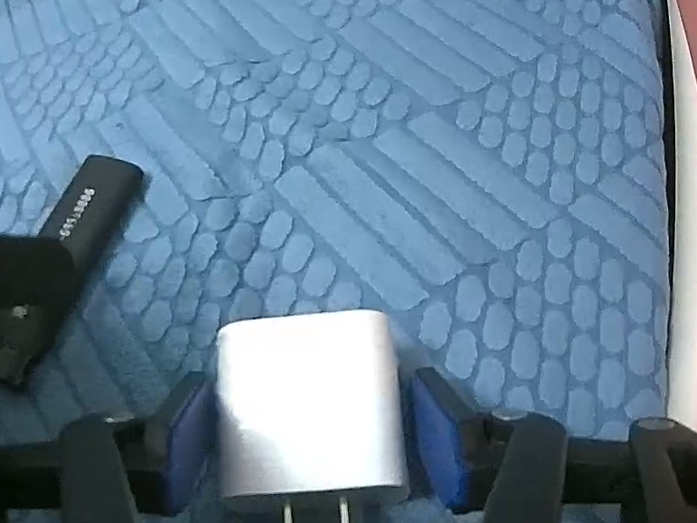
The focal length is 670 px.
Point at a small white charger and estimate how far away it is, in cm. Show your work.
Pixel: (311, 426)
Edge pixels: (219, 447), (403, 432)
Apparent span = √((403 − 219)² + (447 − 432)²) = 185 px
True span ≈ 3.7 cm
Distance = focal length × true span ÷ apparent span = 670 × 3.7 ÷ 185 = 13.4 cm
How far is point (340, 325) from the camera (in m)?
0.140
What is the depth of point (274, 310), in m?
0.190
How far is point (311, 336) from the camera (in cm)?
13.9
